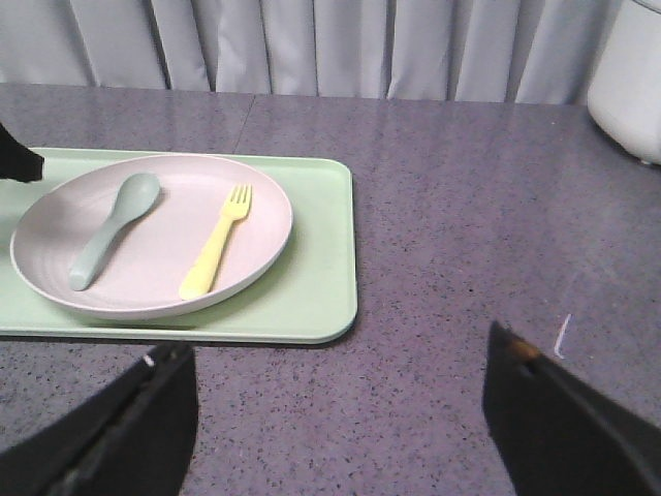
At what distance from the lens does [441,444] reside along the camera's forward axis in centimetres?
30.9

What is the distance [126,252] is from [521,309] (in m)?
0.332

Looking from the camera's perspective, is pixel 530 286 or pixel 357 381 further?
pixel 530 286

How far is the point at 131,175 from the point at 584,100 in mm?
620

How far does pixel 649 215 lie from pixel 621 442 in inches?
20.71

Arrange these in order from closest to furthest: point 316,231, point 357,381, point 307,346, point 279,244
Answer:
point 357,381 < point 307,346 < point 279,244 < point 316,231

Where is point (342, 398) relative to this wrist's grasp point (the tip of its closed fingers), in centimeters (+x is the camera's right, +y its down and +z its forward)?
(0.7, 7.4, 21.6)

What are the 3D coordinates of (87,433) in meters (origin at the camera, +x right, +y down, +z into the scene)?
(-0.036, 0.030, 0.077)

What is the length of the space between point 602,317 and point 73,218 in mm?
461

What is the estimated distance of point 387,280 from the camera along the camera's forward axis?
0.426 meters

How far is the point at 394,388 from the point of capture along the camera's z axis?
34.1 cm

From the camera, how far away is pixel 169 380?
99mm

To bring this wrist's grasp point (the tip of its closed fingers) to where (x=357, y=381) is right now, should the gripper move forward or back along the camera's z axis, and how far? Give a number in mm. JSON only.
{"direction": "forward", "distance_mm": 227}

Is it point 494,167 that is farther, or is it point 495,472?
point 494,167

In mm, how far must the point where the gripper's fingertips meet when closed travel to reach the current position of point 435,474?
215

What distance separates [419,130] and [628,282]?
316mm

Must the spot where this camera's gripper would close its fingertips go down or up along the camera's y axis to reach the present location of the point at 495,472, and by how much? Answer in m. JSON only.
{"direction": "down", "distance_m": 0.105}

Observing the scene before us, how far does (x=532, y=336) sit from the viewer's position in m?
0.380

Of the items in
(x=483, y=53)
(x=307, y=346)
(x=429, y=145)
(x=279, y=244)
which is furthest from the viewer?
(x=483, y=53)

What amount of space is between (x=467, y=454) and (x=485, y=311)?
12.5cm

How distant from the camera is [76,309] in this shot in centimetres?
35.2

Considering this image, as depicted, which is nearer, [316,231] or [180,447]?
[180,447]

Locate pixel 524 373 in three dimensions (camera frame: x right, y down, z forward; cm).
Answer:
(3.6, 2.5, 9.4)

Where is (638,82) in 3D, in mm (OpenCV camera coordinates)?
(337, -166, 555)

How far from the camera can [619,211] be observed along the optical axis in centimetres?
51.6

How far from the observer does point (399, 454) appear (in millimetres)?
304

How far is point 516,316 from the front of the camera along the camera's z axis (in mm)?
397
